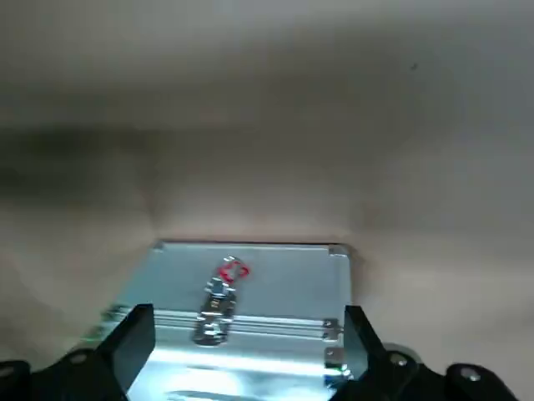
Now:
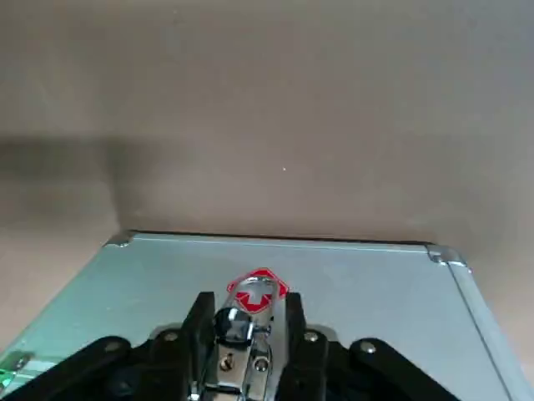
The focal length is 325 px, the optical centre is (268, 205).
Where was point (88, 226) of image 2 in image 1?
[136, 237]
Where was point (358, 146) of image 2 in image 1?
[284, 194]
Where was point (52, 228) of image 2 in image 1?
[114, 238]
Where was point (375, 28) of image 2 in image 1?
[284, 141]
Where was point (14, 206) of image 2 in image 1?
[91, 226]
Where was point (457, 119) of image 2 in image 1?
[332, 182]
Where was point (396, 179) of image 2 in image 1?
[308, 210]
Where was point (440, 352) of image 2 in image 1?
[312, 299]
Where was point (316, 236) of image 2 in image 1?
[269, 241]
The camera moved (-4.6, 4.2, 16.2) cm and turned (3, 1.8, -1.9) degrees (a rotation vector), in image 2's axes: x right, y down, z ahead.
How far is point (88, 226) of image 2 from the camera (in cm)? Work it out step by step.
In image 1: (136, 237)
Lens distortion: small
Corrected for the turn = (136, 237) rotated by (-3, -1.8, 1.9) degrees = (122, 250)
Parallax in x = 122 - 88 = 34 px
Pixels from centre = 122 - 268 = -146 px
Depth = (focal length * move right - pixels from centre * move ahead) / parallax = (325 * (-4.6) - (-146) * 16.2) / 34 = (-1495 - (-2365.2)) / 34 = 870.2 / 34 = 25.6 cm
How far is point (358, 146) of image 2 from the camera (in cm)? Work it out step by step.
In image 1: (284, 194)
Lens distortion: small
Corrected for the turn = (284, 194) rotated by (-3, -1.8, 1.9) degrees = (274, 211)
Parallax in x = 274 - 358 = -84 px
Pixels from centre = 274 - 268 = 6 px
Depth = (focal length * move right - pixels from centre * move ahead) / parallax = (325 * (-4.6) - 6 * 16.2) / (-84) = (-1495 - 97.2) / (-84) = -1592.2 / (-84) = 19.0 cm
